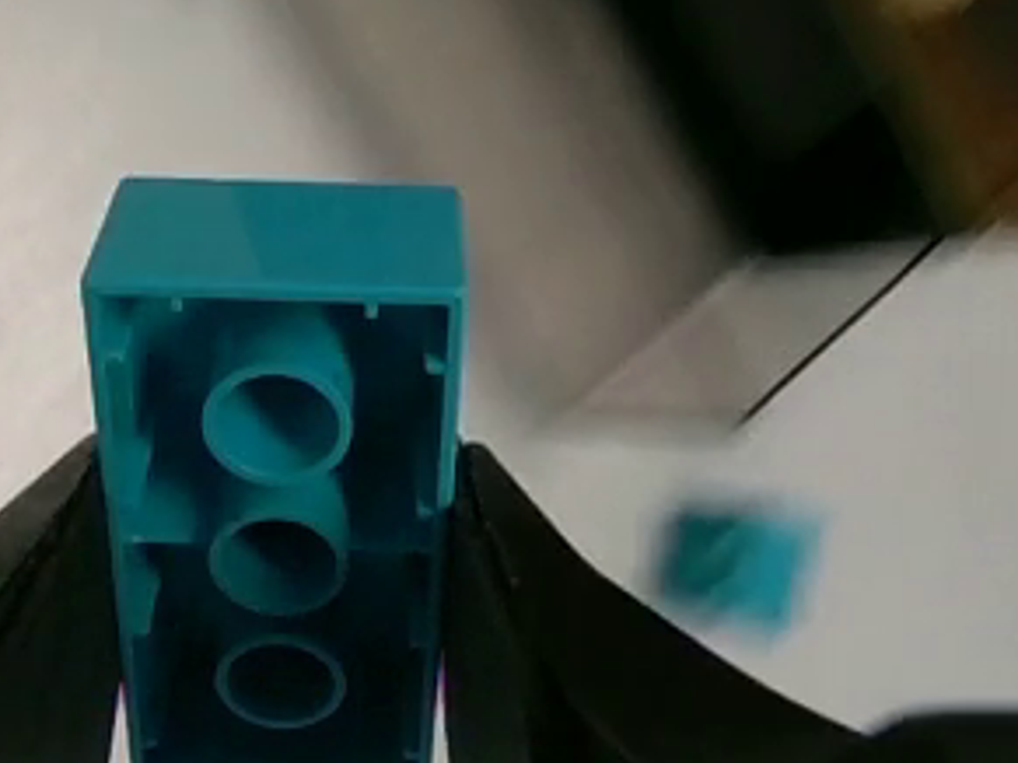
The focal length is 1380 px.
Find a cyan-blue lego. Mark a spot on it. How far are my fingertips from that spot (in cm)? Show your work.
Where the fingertips would meet: pixel (285, 471), depth ≈ 14.9 cm
Cyan-blue lego: pixel (278, 323), depth ≈ 11.8 cm
Forward = object depth − fingertip depth = 11.8 − 14.9 = -3.1 cm
Right of the fingertips ≈ 0.1 cm
Down from the fingertips ≈ -1.6 cm
Straight-line distance = √(forward² + right² + down²) = √((-3.1)² + 0.1² + (-1.6)²) = 3.5 cm
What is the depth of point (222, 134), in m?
0.328
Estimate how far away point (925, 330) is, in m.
0.421
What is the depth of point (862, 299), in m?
0.316
